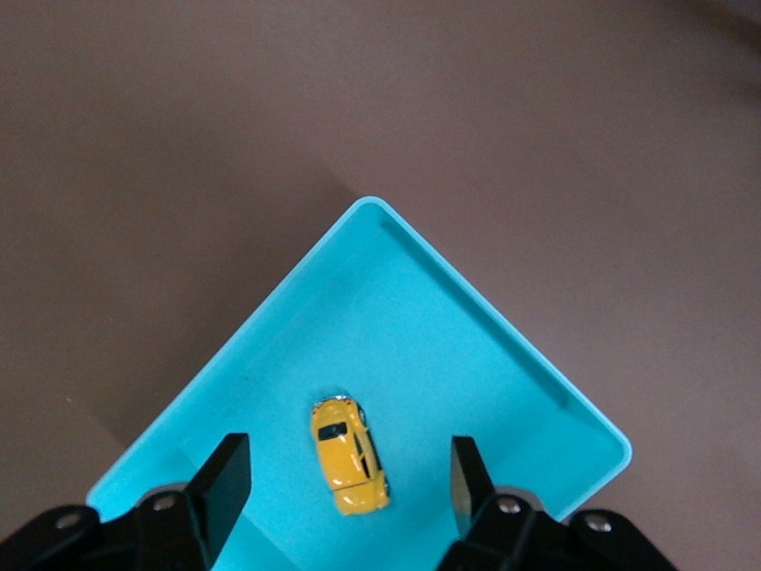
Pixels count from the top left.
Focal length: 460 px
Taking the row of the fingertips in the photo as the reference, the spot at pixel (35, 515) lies below it.
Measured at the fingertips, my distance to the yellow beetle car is 0.241 meters.
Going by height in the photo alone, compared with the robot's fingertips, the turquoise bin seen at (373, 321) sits higher.
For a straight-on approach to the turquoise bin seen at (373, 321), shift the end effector 0.005 meters right and 0.003 meters up.
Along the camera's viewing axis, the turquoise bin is 0.400 meters out.
